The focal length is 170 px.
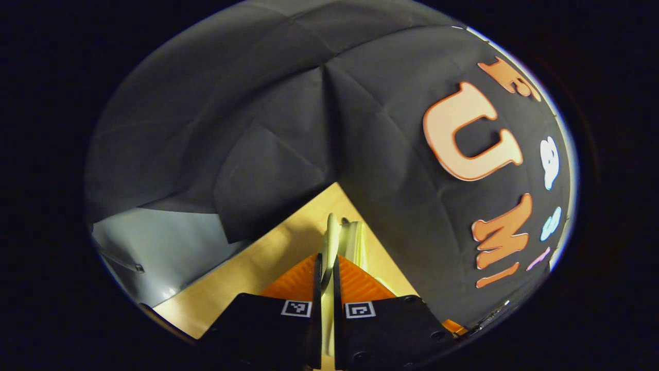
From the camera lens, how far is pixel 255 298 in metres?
0.068

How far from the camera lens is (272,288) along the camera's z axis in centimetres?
8.7

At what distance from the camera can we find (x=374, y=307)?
2.49 inches

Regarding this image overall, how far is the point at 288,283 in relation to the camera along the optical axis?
9.6 centimetres

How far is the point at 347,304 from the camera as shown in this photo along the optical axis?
0.069 metres
